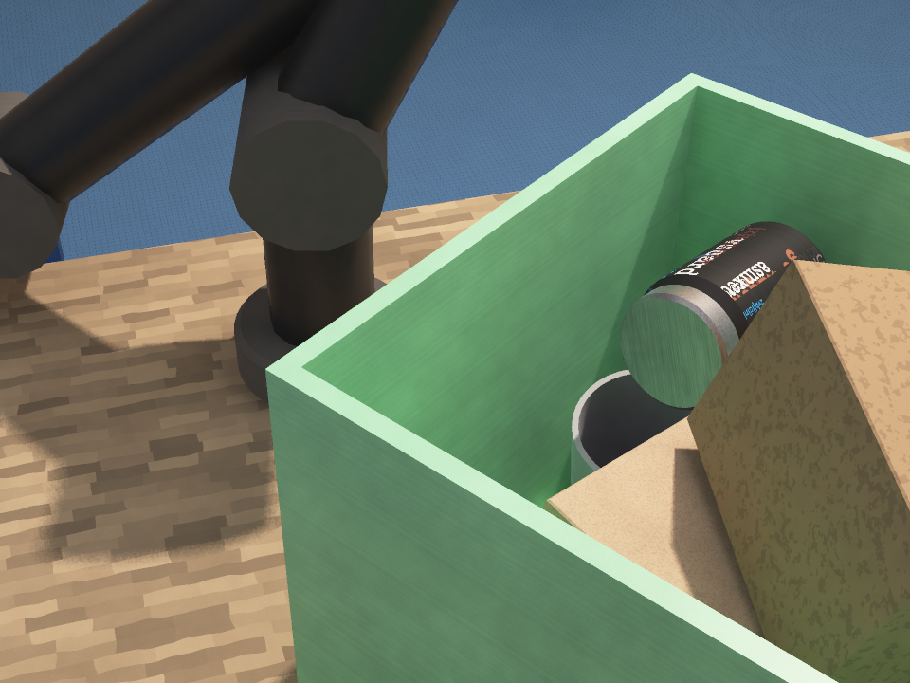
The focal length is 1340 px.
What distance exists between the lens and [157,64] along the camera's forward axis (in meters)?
0.726

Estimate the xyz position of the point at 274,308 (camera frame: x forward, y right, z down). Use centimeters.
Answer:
(79.5, -10.7, -1.9)

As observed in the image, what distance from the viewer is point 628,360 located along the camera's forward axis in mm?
611

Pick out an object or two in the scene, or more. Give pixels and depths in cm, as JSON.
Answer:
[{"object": "jar", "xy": [706, 310], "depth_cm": 57.7}]

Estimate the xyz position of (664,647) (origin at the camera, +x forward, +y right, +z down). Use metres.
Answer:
(0.426, 0.067, 0.097)

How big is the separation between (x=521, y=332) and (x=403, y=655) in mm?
167

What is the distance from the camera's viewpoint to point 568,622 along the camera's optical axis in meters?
0.454

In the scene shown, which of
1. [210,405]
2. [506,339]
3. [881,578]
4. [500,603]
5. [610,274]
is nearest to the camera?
[881,578]

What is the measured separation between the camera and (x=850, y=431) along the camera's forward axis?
448 mm

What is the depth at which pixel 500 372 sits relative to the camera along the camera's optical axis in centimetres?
63.3

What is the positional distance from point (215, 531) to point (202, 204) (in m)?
1.435

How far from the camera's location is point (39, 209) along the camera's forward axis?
2.648ft

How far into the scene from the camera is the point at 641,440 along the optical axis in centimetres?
69.5

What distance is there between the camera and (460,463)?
1.521 ft

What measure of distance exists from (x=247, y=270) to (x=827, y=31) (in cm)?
195.6

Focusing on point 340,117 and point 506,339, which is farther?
point 340,117

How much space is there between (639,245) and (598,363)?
0.068m

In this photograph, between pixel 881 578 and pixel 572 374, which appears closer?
pixel 881 578
